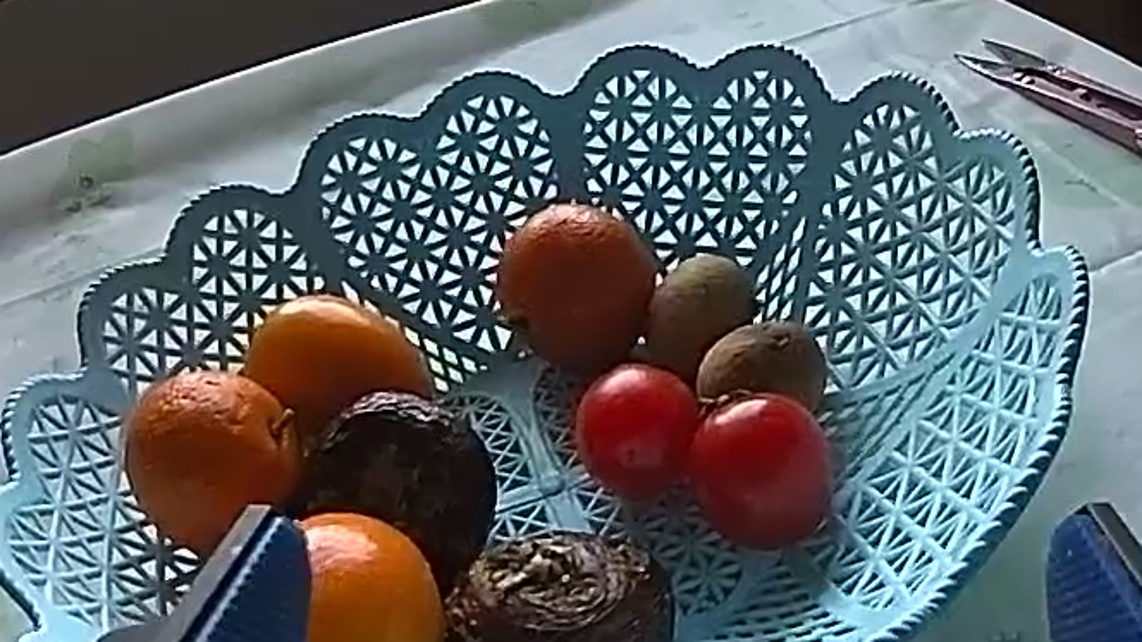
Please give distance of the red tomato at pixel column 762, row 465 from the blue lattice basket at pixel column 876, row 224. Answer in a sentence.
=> The red tomato at pixel column 762, row 465 and the blue lattice basket at pixel column 876, row 224 are 72 mm apart.
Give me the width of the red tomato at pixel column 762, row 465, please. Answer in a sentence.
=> The red tomato at pixel column 762, row 465 is approximately 26 mm in width.
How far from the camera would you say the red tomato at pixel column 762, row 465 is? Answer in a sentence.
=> The distance between the camera and the red tomato at pixel column 762, row 465 comes out to 193 mm.
